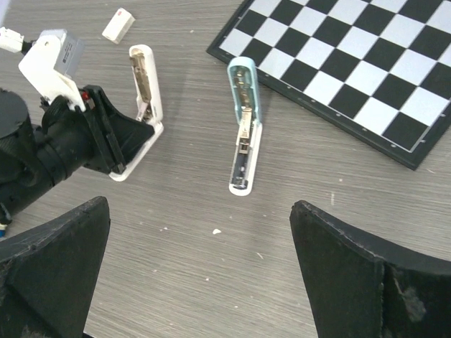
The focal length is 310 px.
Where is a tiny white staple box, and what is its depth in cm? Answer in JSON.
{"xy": [118, 25], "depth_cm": 53.7}
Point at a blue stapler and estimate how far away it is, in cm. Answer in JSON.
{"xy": [243, 127], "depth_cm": 40.0}
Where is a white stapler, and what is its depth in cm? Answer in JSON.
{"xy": [145, 94], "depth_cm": 41.3}
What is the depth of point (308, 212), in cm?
12.5
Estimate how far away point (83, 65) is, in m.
0.566
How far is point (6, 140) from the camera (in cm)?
22.1
